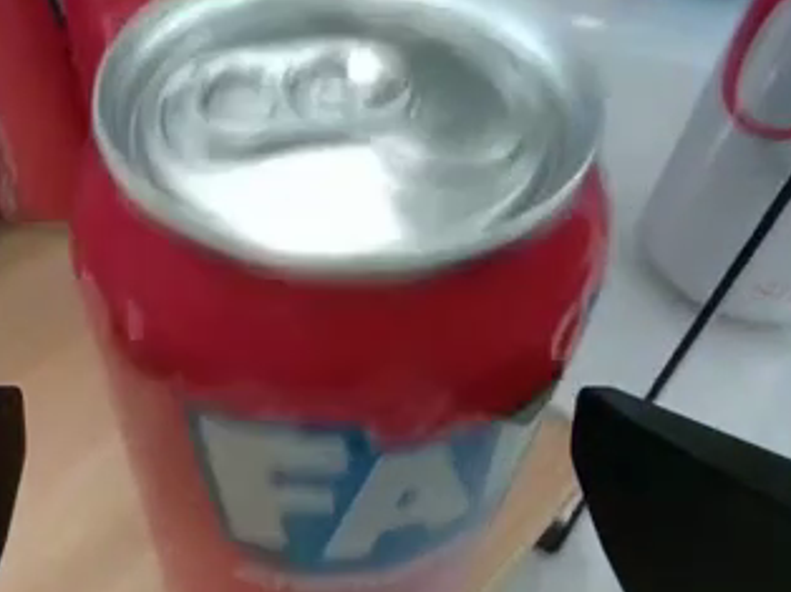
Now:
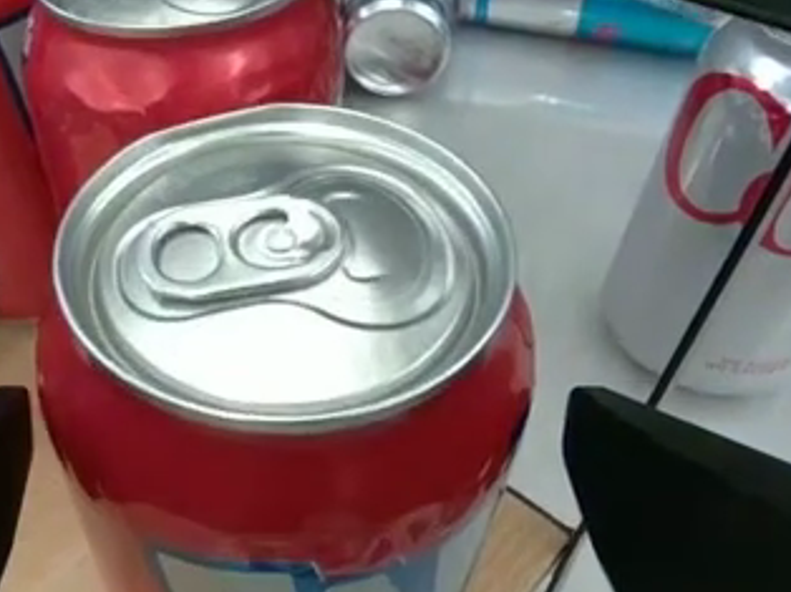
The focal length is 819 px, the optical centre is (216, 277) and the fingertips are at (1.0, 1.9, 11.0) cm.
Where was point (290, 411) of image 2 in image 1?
[347, 258]
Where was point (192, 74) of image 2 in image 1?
out of view
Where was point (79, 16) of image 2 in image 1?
out of view
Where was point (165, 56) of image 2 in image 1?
out of view
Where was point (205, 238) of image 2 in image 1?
[257, 83]
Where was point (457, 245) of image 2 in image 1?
[531, 106]
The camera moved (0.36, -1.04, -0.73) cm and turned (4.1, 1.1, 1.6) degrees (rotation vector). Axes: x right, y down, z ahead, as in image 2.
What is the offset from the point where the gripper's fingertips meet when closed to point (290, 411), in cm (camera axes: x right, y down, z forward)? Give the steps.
Same point in image 1: (347, 258)
Lens distortion: small
Without the rotation = (347, 258) rotated by (-4.1, -1.1, -1.6) degrees = (331, 313)
Parallax in y = 313 − 411 = -98 px
Pixels from centre = 313 − 277 = 36 px
Depth = (focal length × move down − pixels from centre × move ahead) ÷ parallax = (819 × (-1.04) − 36 × (-0.73)) ÷ (-98) = (-851.76 − (-26.28)) ÷ (-98) = -825.48 ÷ (-98) = 8.4 cm
Right of the camera = (x − centre x) × depth ÷ focal length = (290 − 216) × 8.4 ÷ 819 = 0.8 cm
Down from the camera = (y − centre y) × depth ÷ focal length = (411 − 277) × 8.4 ÷ 819 = 1.4 cm
From the fingertips = (right, down, depth) − fingertips = (0.8, 1.4, 8.4) − (1.0, 1.9, 11.0) = (-0.2, -0.5, -2.6) cm
Between the fingers? maybe
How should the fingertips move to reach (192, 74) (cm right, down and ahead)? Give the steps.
Same point in image 1: out of view, so can't triangulate
Depth by eye ≈ 14.1 cm
Right of the camera = (x − centre x) × depth ÷ focal length = (192 − 216) × 14.1 ÷ 819 = -0.4 cm
Down from the camera = (y − centre y) × depth ÷ focal length = (74 − 277) × 14.1 ÷ 819 = -3.5 cm
From the fingertips = (right, down, depth) − fingertips = (-0.4, -3.5, 14.1) − (1.0, 1.9, 11.0) = (-1.4, -5.4, 3.1) cm
Between the fingers? no
